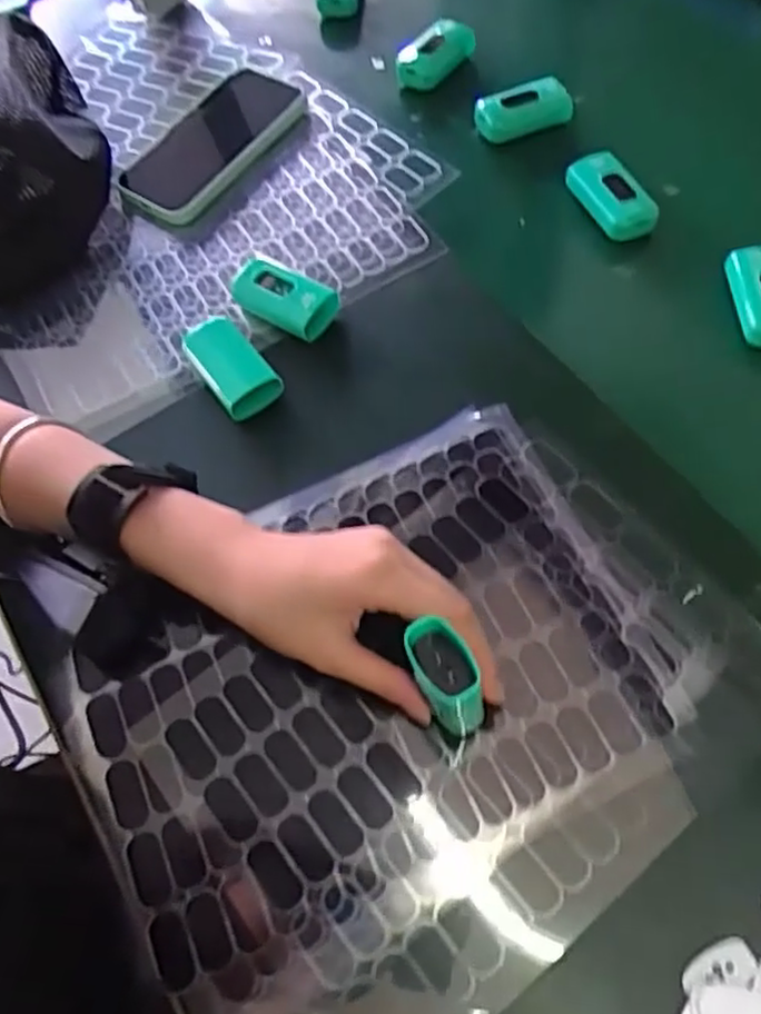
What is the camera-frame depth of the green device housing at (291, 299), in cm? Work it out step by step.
Edges: (235, 275), (333, 322)
Actual span across the line of sight ~ 7.0 cm
Apparent span = sqrt((333 - 235)**2 + (322 - 275)**2) = 109 px
Focal length ~ 780 px
Depth = focal length * actual span / apparent span = 780 * 7.0 / 109 = 50.1 cm
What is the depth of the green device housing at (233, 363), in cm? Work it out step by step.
Edges: (199, 324), (264, 410)
Actual span across the line of sight ~ 6.6 cm
Apparent span = sqrt((264 - 199)**2 + (410 - 324)**2) = 108 px
Depth = focal length * actual span / apparent span = 780 * 6.6 / 108 = 47.7 cm
